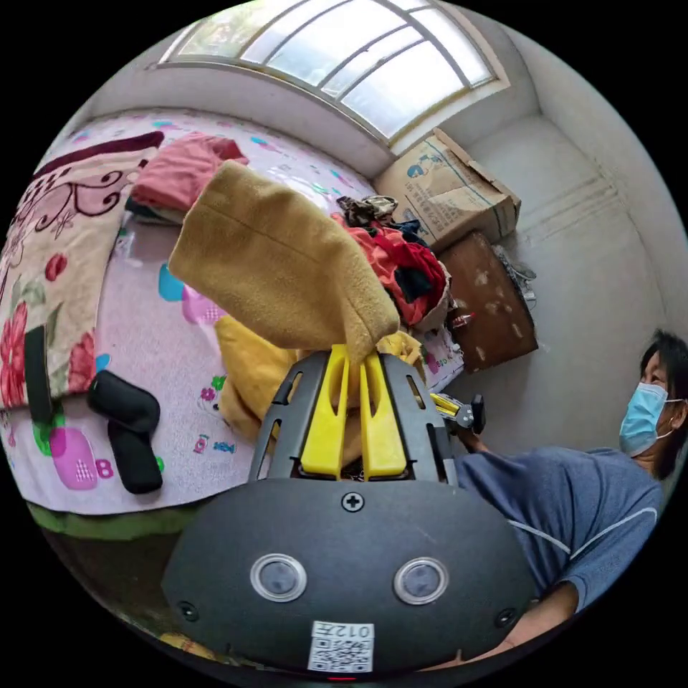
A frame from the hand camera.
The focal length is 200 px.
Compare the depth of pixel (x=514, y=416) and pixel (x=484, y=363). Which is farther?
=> Pixel (x=514, y=416)
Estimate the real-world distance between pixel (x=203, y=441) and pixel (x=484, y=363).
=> About 161 cm
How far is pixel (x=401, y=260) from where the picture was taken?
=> About 79 cm
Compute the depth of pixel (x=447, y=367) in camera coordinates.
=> About 110 cm
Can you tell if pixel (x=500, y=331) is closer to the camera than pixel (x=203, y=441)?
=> No
